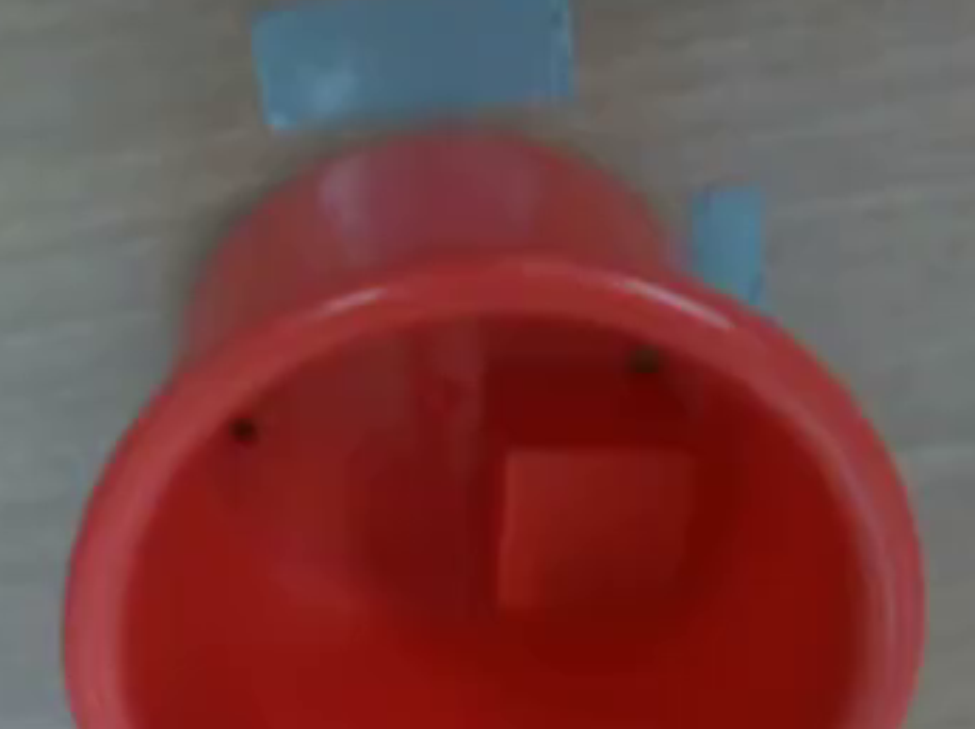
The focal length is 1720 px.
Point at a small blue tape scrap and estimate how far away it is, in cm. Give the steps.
Location: (450, 46)
Endpoints: (257, 73), (568, 31)
Apparent size = sqrt((568 - 257)**2 + (73 - 31)**2) = 314 px
Physical size ~ 4.3 cm
Depth = focal length * physical size / apparent size = 1720 * 4.3 / 314 = 23.6 cm
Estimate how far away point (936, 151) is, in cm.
24.5
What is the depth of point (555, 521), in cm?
24.5
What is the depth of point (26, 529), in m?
0.274
